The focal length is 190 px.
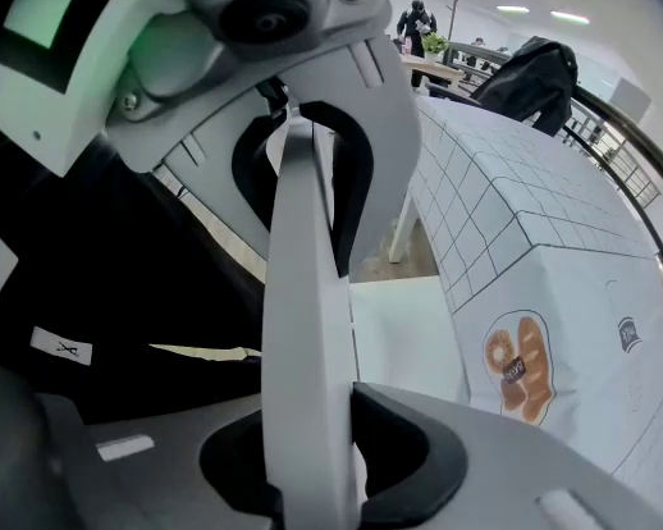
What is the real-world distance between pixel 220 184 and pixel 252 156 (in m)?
0.018

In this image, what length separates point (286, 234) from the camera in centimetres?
8.4

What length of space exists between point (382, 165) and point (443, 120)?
420mm

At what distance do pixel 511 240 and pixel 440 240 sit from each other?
0.659 feet

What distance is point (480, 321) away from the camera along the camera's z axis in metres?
0.249

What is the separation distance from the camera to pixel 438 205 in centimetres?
38.9

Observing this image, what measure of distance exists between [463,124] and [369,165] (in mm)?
423

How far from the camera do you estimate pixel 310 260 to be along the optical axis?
7.4 centimetres

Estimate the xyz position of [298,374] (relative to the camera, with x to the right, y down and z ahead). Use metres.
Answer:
(-0.010, 0.031, 0.050)

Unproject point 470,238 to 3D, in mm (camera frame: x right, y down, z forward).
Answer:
(232, -49, 283)

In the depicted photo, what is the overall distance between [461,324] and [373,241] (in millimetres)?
327

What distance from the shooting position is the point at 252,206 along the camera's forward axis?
0.082 metres

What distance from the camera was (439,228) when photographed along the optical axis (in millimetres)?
394

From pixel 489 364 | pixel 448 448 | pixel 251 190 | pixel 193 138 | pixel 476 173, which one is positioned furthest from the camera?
pixel 476 173

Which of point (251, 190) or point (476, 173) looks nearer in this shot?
point (251, 190)

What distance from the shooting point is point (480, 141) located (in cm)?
26.7

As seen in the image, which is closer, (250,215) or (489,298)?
(250,215)

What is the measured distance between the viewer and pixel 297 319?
6.0 cm

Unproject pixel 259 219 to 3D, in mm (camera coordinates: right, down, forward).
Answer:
(-33, -21, 86)

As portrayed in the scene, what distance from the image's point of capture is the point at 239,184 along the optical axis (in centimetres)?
7.5

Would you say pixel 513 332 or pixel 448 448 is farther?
pixel 513 332

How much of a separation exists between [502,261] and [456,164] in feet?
0.684

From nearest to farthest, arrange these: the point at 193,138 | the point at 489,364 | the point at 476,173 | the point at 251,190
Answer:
the point at 193,138 < the point at 251,190 < the point at 489,364 < the point at 476,173
